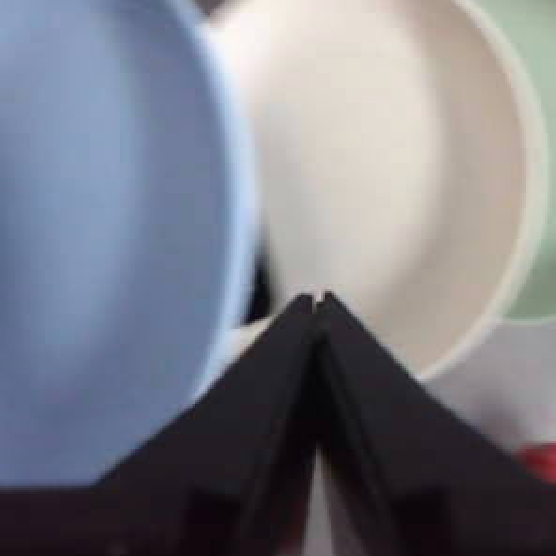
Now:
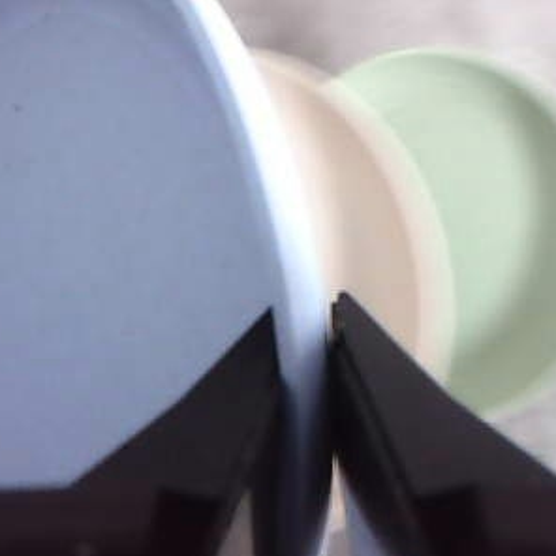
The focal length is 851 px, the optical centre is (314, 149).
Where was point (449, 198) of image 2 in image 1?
[538, 119]
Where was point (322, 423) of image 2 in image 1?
on the gripper
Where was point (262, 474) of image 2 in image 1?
on the gripper
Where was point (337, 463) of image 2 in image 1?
on the gripper
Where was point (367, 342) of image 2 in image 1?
on the gripper
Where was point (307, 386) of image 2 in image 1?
on the gripper
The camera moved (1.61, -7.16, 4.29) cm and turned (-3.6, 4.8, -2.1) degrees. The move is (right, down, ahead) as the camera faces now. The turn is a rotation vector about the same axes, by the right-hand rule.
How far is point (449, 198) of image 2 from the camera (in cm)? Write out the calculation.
Match in image 1: (538, 119)
Lens distortion: small
Without the rotation = (538, 119) rotated by (3.6, -4.8, 2.1) degrees = (466, 73)
Disparity in y = 73 - 198 = -125 px
Pixels from centre = 73 - 149 = -76 px
Depth = (focal length * move down - pixels from centre * move ahead) / disparity = (851 * (-7.16) - (-76) * 4.29) / (-125) = (-6093.16 - (-326.04)) / (-125) = -5767.12 / (-125) = 46.1 cm
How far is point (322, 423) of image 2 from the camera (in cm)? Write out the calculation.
Match in image 1: it moves with the camera, so can't triangulate
Depth by eye ≈ 10.9 cm
